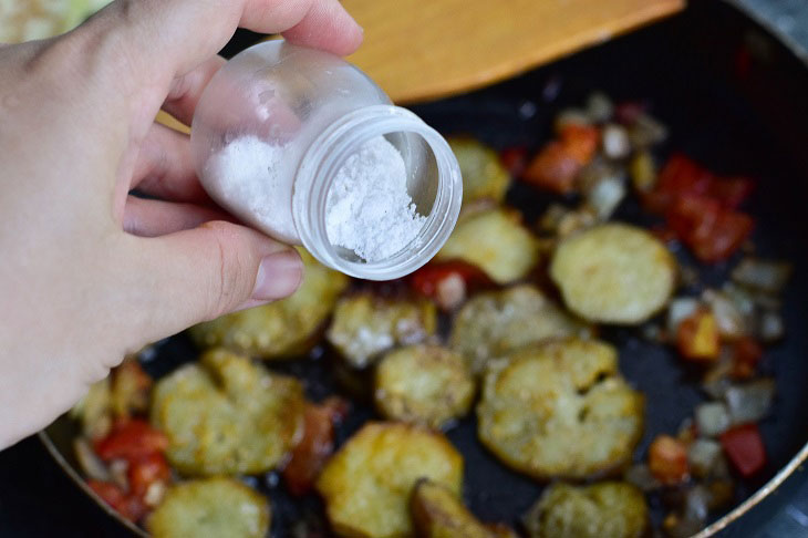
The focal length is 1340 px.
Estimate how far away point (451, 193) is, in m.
0.33
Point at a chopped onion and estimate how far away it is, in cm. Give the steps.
Position in the image: (763, 273)
Edges: (733, 271), (789, 276)
Size in pixels = √((789 − 733)² + (276 − 271)²) = 56 px
Actual size ≈ 1.9 cm
Distance = focal length × actual size / size in pixels = 1340 × 1.9 / 56 = 45.5 cm
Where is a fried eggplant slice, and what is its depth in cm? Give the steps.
Position in the image: (559, 411)
Edges: (479, 404), (641, 417)
Size in pixels = √((641 − 479)² + (417 − 404)²) = 163 px
Actual size ≈ 5.1 cm
Distance = focal length × actual size / size in pixels = 1340 × 5.1 / 163 = 41.9 cm
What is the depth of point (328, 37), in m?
0.35
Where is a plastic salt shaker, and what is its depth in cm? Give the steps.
Position in the image: (325, 161)
Edges: (206, 88), (447, 236)
Size in pixels = √((447 − 206)² + (236 − 88)²) = 283 px
Actual size ≈ 6.8 cm
Distance = focal length × actual size / size in pixels = 1340 × 6.8 / 283 = 32.2 cm
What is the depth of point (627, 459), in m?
0.42
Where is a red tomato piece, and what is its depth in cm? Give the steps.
Position in the image: (312, 447)
Edges: (293, 494), (331, 400)
Size in pixels = √((331 − 293)² + (494 − 400)²) = 101 px
Actual size ≈ 3.2 cm
Distance = focal length × actual size / size in pixels = 1340 × 3.2 / 101 = 42.5 cm
